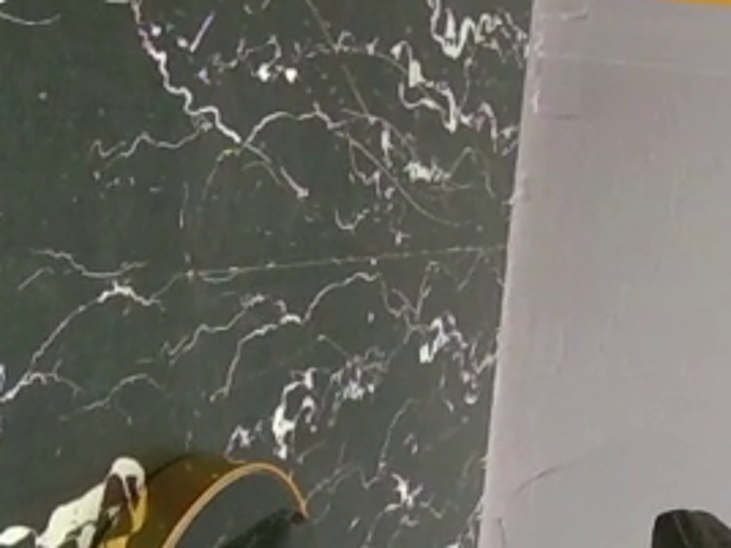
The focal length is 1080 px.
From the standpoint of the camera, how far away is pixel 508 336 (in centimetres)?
81.3

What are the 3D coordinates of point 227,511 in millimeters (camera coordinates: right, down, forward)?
(-44, 77, 351)

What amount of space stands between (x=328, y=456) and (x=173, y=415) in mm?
144

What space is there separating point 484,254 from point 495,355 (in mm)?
105

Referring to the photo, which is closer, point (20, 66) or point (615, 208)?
point (20, 66)

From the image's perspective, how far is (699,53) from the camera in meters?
0.760

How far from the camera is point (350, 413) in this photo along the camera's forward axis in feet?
1.667

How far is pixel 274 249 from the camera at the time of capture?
0.413 metres

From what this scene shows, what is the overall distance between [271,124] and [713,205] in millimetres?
460

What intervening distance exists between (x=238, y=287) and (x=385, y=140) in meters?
0.153

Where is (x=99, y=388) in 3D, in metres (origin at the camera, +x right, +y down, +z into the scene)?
(-0.073, 0.033, 0.314)

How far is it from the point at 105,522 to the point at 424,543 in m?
0.364

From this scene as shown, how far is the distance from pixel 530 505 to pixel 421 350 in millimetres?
271

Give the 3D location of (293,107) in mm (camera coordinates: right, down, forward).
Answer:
(-25, -60, 417)

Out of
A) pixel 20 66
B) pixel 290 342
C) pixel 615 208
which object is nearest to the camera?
pixel 20 66

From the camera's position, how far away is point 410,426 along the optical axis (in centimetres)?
60.3

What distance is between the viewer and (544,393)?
0.808 metres

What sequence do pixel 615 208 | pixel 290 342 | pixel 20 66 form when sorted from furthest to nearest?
1. pixel 615 208
2. pixel 290 342
3. pixel 20 66

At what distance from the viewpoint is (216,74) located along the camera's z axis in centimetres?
35.9

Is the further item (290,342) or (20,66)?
(290,342)

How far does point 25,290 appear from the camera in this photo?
0.281 m

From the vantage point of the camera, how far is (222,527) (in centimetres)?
34.8
